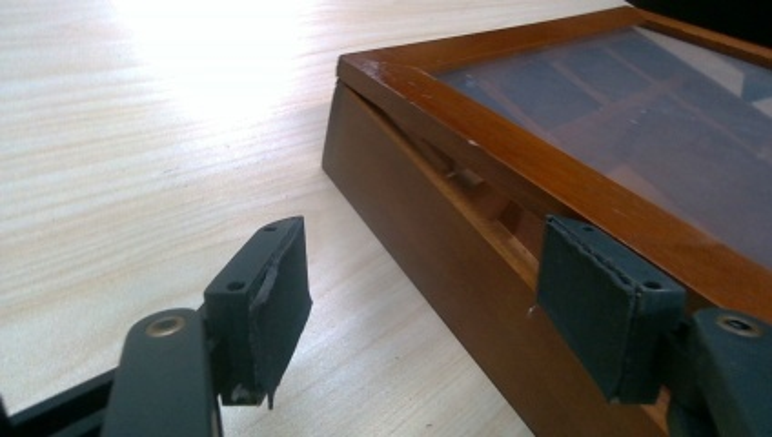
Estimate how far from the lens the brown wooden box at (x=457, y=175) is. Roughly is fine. 144 millimetres
